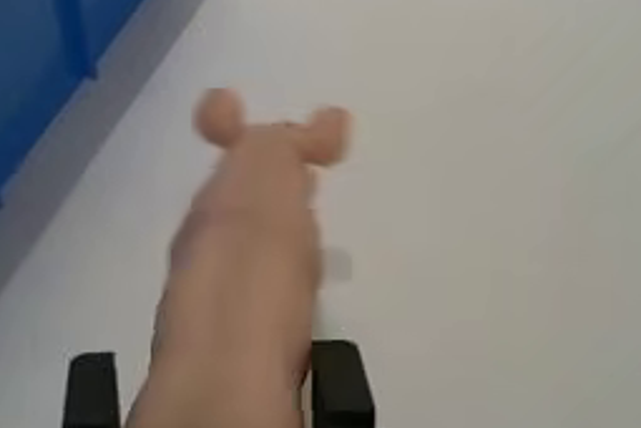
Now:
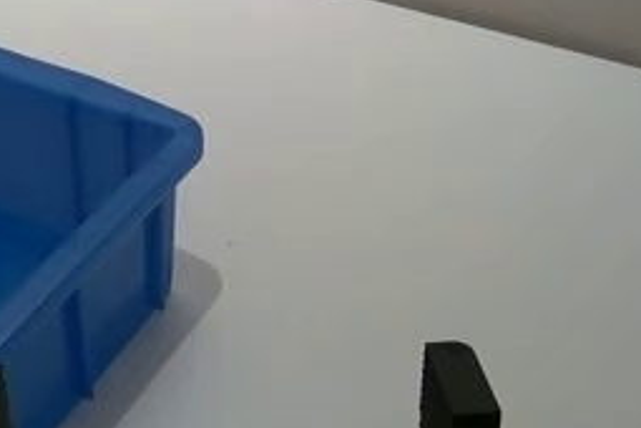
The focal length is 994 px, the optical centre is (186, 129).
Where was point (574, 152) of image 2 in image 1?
out of view
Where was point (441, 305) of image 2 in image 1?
out of view
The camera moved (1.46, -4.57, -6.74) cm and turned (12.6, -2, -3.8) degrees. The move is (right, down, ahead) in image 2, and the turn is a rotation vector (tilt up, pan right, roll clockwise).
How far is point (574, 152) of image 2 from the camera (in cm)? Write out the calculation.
In image 1: out of view, so can't triangulate
Depth by eye ~ 44.2 cm
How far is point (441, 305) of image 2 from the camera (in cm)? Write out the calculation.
In image 1: out of view, so can't triangulate
Depth by eye ~ 36.8 cm
